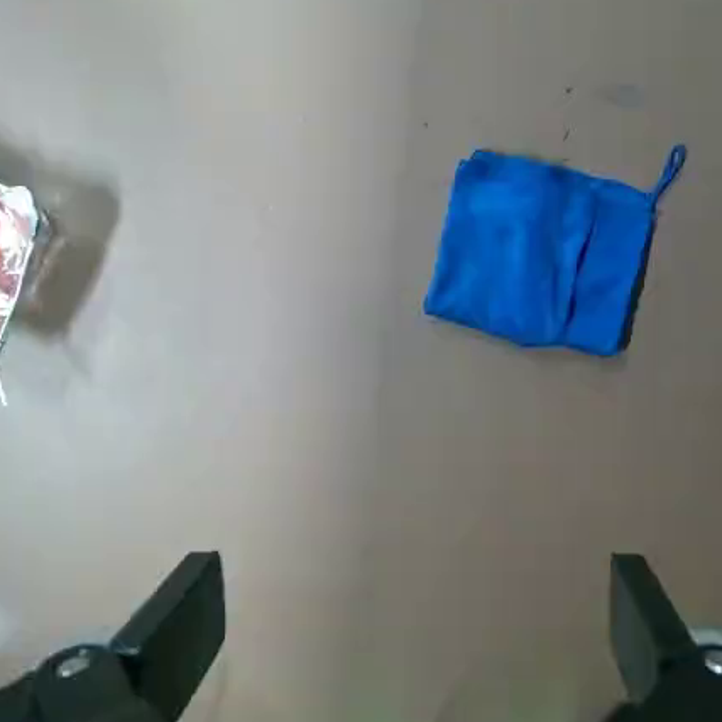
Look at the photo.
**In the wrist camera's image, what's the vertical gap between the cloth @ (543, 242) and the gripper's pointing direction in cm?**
Up: 8.2 centimeters

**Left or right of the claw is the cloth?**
Right

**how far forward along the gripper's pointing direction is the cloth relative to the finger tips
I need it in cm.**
40.2 centimeters

